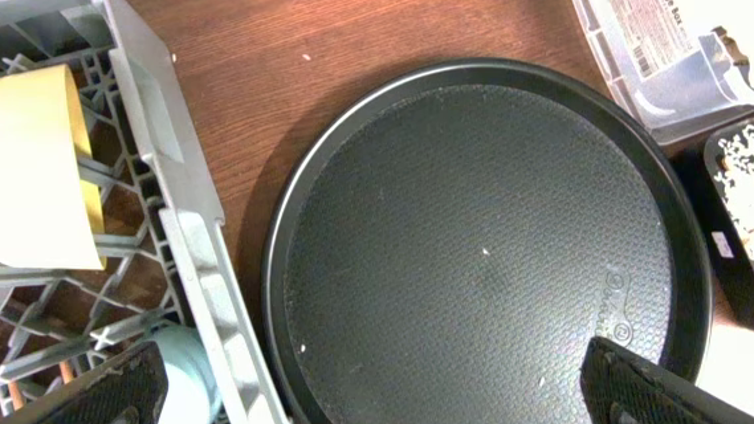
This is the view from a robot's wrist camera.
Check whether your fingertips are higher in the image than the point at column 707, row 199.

No.

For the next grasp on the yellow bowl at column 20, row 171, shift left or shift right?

Left.

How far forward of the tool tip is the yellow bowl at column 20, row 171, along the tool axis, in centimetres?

11.4 cm.

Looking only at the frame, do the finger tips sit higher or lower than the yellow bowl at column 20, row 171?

Lower.

